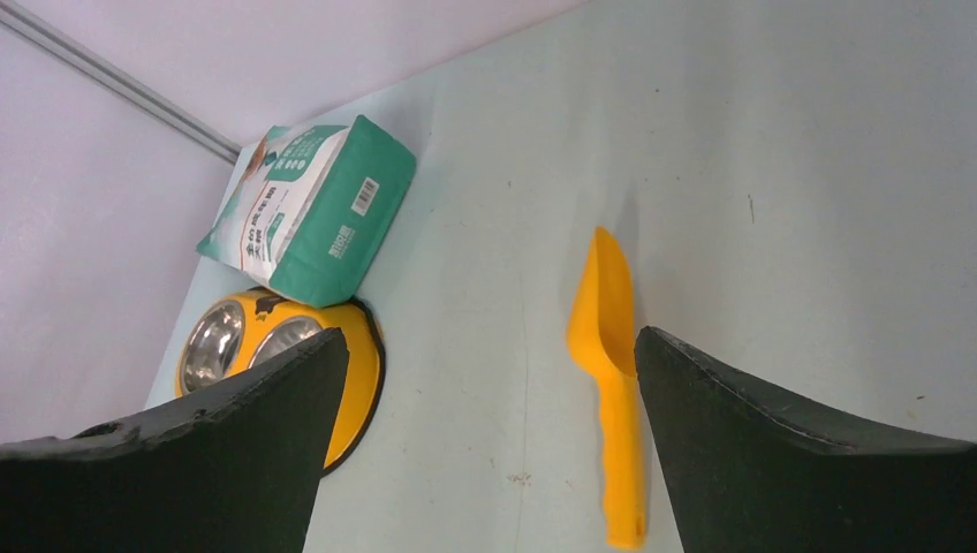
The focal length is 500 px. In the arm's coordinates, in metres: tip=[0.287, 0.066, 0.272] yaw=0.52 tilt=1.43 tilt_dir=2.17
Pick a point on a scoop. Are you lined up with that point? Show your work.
Scoop: pixel (601, 316)
Going straight down, the gripper lands at: (686, 462)
Gap right in the image ≈ -0.029 m
Gap up in the image ≈ 0.095 m
Image right, in the arm's axes = (cos(yaw), sin(yaw)) = (cos(0.52), sin(0.52)) = (0.868, 0.497)
Image up, in the arm's axes = (-sin(yaw), cos(yaw)) = (-0.497, 0.868)
Move = gap right × image right + gap up × image up = -0.029 × (0.868, 0.497) + 0.095 × (-0.497, 0.868) = (-0.072, 0.068) m
New position = tip + move = (0.287, 0.066) + (-0.072, 0.068) = (0.215, 0.134) m
Length of the move = √((-0.072)² + 0.068²) = 0.099 m
Lined up (within 0.02 m)? 0.099 ≥ 0.02, so no
